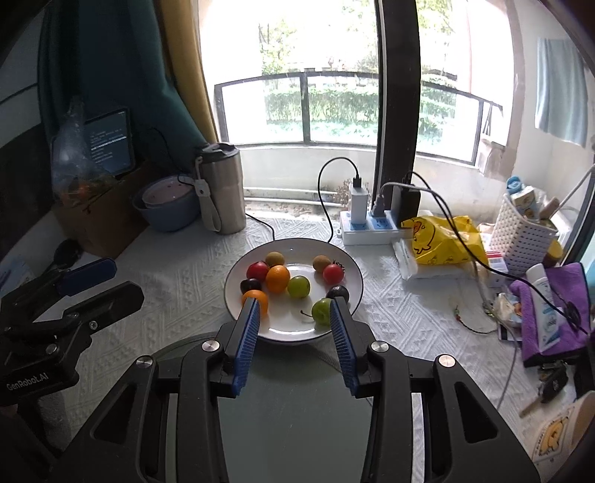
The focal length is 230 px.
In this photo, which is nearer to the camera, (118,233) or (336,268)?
(336,268)

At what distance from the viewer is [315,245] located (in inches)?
13.72

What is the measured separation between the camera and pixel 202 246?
40.5 centimetres

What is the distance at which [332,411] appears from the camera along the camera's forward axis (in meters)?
0.18

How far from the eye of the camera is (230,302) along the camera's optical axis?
268 mm

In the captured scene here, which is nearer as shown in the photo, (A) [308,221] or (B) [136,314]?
(B) [136,314]

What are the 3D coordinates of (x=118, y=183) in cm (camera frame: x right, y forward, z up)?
(-36.5, 36.0, 12.4)

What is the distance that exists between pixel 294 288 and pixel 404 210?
0.22m

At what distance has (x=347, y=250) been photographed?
0.37m

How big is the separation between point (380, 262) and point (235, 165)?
0.942ft

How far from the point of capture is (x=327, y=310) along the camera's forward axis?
0.25 meters

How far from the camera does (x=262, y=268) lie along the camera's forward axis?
1.010 feet

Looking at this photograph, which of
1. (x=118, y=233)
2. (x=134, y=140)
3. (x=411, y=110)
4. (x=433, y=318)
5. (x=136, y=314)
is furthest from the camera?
(x=134, y=140)

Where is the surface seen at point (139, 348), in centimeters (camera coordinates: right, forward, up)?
(-20.9, 23.3, -14.2)

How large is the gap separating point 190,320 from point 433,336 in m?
0.32

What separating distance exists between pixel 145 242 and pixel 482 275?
0.64 meters

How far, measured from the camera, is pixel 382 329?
249 mm

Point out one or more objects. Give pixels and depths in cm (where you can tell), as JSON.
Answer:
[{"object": "white basket", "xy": [524, 238]}, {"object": "white plate", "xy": [346, 268], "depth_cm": 31.0}, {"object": "yellow bag", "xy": [442, 238], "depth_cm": 27.2}, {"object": "blue bowl", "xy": [167, 206], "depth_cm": 38.2}, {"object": "steel tumbler", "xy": [223, 190], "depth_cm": 36.9}, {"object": "grey-green round plate", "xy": [294, 409], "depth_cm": 18.2}]
